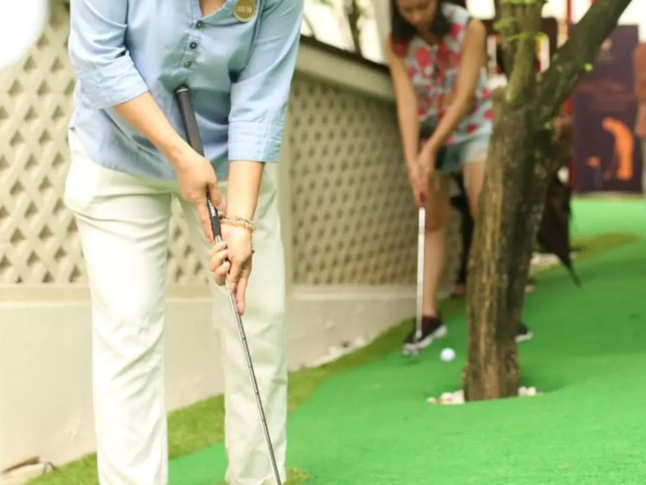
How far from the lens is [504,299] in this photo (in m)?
4.80

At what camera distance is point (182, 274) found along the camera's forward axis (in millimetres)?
5668

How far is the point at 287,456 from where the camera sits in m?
4.20

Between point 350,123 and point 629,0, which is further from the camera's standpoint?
point 350,123

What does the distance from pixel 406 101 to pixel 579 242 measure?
477 cm

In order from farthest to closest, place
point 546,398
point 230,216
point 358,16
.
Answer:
point 358,16 > point 546,398 > point 230,216

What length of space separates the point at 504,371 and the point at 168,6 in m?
2.24

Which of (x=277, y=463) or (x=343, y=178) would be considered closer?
(x=277, y=463)

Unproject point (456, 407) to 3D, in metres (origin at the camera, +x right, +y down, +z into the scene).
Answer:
(0.43, 0.53, 4.63)

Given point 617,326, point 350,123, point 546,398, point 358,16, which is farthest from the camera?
point 358,16

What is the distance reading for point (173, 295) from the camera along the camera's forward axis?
18.2 feet

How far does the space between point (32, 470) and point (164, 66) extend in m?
1.94

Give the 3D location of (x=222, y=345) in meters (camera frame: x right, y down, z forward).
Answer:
(-0.24, 0.24, 3.46)

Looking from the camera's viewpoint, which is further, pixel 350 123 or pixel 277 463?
pixel 350 123

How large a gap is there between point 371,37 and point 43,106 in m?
12.1

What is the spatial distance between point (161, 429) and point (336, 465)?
3.13ft

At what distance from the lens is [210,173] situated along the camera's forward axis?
2.93m

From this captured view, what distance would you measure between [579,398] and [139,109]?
6.65 feet

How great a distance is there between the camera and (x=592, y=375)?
194 inches

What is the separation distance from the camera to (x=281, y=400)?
341 cm

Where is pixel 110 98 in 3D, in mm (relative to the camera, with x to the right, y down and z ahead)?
(-424, -291, 2915)

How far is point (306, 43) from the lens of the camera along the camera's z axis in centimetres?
669

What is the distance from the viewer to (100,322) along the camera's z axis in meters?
3.09
